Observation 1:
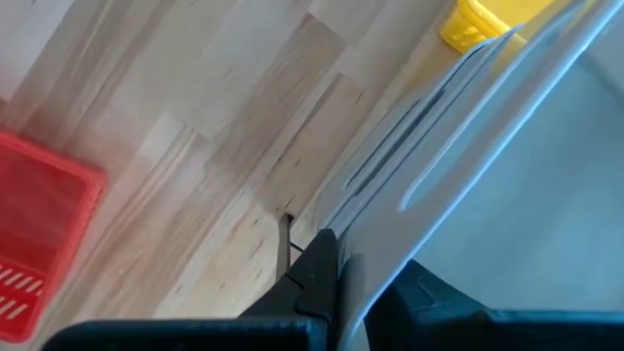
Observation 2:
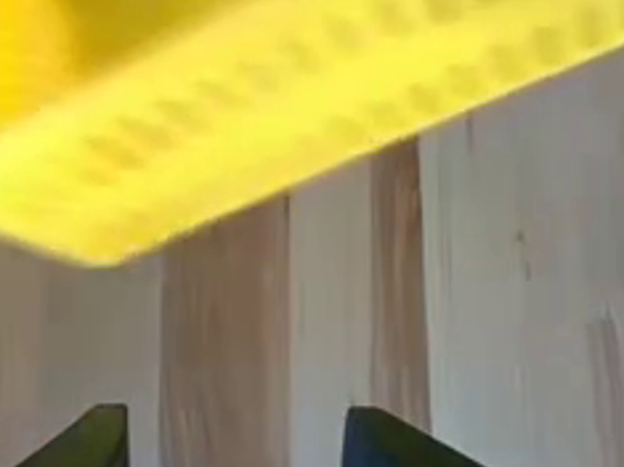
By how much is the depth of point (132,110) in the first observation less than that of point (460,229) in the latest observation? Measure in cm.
4.0
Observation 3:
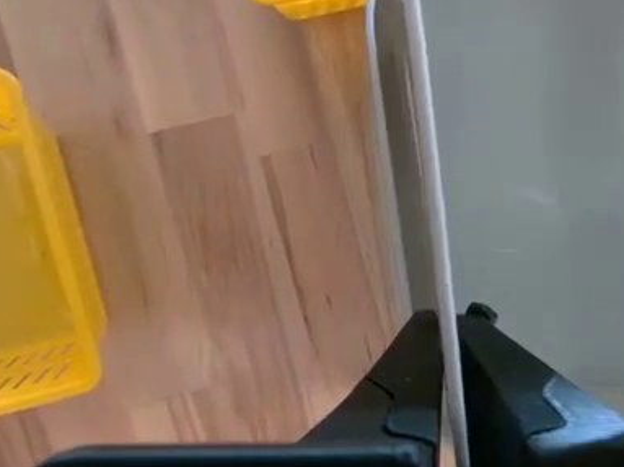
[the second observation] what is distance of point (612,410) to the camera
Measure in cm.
27.4
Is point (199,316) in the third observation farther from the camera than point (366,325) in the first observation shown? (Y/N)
Y.
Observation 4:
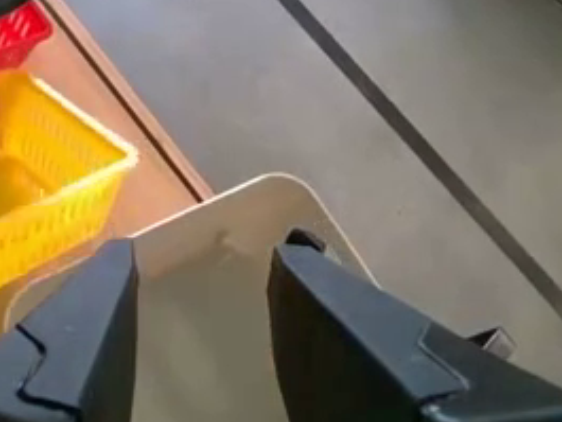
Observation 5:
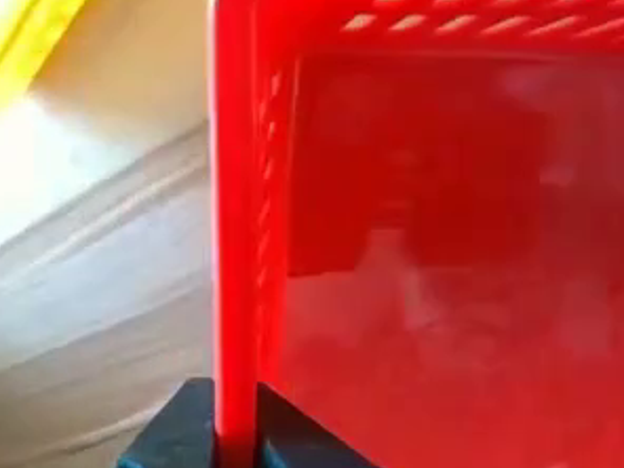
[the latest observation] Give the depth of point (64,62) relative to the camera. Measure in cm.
14.6
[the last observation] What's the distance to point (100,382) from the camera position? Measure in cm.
16.7
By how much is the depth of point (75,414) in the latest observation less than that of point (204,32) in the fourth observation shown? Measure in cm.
168.8
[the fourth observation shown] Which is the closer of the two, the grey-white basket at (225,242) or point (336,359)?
point (336,359)
